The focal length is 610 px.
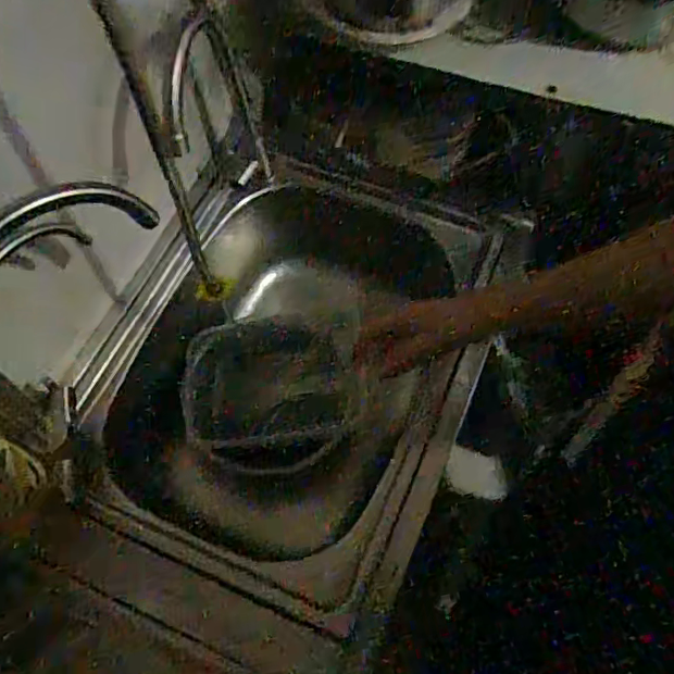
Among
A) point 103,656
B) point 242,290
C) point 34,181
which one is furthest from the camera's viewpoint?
point 242,290

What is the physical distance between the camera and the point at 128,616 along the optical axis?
53.7 centimetres

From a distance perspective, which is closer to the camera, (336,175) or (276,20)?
(276,20)

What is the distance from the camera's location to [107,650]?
510mm

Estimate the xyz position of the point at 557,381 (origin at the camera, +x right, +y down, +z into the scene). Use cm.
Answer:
(23.3, 4.7, 65.1)

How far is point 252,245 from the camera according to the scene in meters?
0.841

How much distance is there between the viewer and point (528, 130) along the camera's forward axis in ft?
2.183

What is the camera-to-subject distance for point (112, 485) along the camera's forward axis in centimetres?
60.6

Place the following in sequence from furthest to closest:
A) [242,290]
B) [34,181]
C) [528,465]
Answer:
[242,290]
[528,465]
[34,181]

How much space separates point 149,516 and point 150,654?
0.129 metres

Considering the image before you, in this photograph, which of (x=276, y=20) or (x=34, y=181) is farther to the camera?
(x=276, y=20)

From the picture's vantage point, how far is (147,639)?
526 mm

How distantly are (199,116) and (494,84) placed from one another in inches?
13.75

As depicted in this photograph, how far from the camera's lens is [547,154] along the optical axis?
669 millimetres

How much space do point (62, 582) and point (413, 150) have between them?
0.583 m

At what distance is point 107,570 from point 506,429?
41.2cm

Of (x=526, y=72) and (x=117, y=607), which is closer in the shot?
(x=117, y=607)

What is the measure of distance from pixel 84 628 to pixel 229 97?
1.950 feet

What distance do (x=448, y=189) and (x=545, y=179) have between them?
4.38 inches

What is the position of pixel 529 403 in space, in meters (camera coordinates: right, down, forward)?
(0.203, 0.070, 0.647)

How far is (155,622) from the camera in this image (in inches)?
21.27

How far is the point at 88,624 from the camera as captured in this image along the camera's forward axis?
1.700 feet

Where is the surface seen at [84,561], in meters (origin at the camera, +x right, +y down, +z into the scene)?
(-0.228, 0.202, 0.554)
